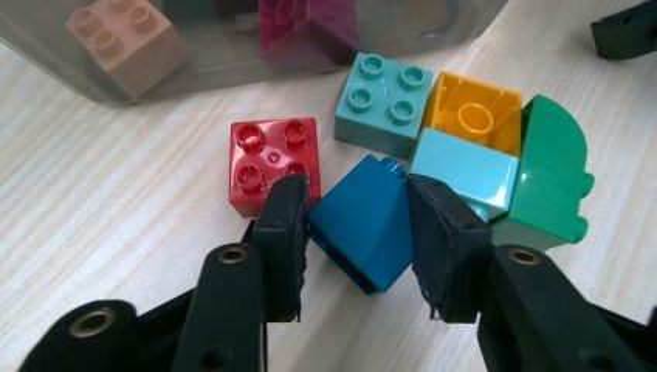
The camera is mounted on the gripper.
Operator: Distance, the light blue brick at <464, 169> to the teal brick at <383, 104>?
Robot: It's about 4.1 cm.
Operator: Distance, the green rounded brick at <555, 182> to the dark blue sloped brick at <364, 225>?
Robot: It's about 6.3 cm.
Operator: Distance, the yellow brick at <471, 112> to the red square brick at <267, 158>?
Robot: It's about 7.9 cm.
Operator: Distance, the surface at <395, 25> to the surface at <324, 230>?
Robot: It's about 8.9 cm.
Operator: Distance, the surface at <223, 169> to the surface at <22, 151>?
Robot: It's about 8.8 cm.
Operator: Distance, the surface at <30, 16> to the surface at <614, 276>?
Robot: It's about 21.4 cm.
